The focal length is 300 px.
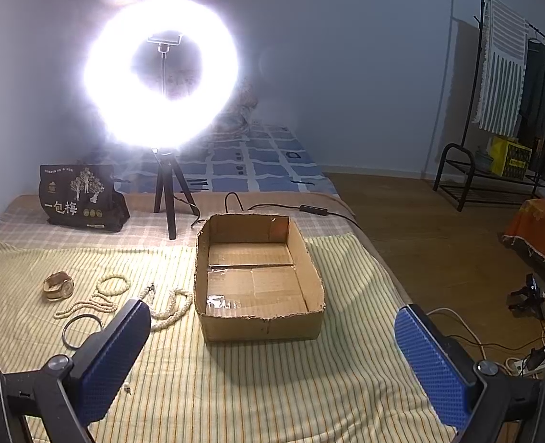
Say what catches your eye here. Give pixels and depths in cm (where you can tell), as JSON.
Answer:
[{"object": "open cardboard box", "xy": [258, 275], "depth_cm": 50.8}, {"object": "clothes rack", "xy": [474, 73]}]

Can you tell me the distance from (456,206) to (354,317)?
1714mm

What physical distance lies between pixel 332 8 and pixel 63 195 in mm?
1784

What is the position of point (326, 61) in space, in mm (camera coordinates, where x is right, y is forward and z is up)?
(348, 1658, 1011)

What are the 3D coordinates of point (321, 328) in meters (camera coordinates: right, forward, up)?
(0.074, 0.418, -0.160)

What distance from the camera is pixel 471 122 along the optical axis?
154.0 cm

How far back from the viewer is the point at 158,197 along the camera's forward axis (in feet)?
2.19

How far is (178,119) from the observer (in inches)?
21.15

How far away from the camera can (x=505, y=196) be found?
197.7 cm

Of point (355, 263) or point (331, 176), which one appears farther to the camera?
point (331, 176)

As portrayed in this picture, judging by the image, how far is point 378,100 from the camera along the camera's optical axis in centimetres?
181.9

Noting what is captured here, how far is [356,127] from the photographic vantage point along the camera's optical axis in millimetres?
1907

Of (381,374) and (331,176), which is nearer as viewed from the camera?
(381,374)

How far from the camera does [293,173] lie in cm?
105.6

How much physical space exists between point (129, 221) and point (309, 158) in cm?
82.1

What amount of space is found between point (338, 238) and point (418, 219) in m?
1.12

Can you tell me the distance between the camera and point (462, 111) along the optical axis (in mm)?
1880

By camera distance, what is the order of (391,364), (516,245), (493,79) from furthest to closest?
1. (493,79)
2. (516,245)
3. (391,364)
